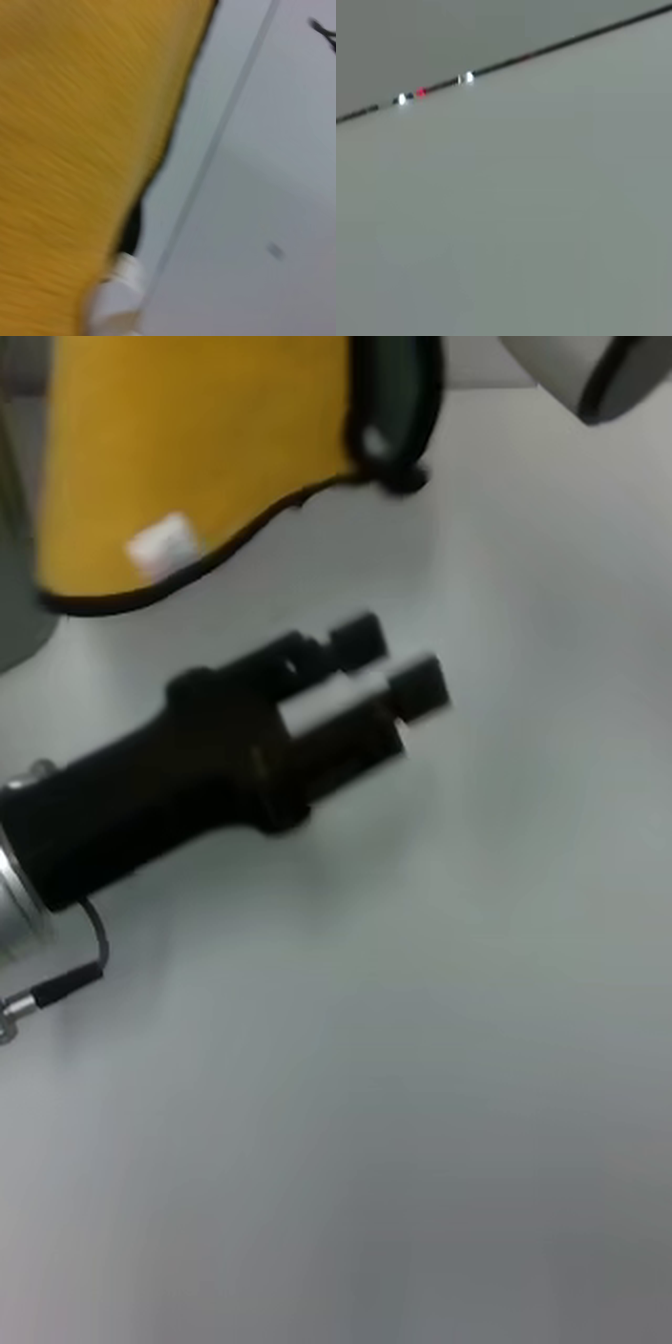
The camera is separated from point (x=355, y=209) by 0.668 m.
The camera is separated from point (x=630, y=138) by 0.694 m.
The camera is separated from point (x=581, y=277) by 0.600 m.
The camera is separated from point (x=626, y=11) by 0.791 m.
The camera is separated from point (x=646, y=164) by 0.671 m.
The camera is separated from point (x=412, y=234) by 0.644 m.
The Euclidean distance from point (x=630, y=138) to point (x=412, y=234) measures 0.178 m.
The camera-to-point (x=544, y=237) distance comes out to 0.630 m.
